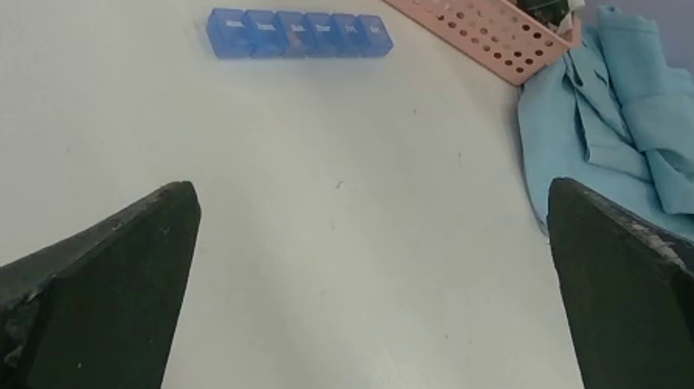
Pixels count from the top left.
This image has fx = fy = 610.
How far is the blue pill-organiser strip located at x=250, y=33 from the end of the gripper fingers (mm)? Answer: 355
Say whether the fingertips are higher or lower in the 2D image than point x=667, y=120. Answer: lower
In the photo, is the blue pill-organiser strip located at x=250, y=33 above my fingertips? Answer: yes
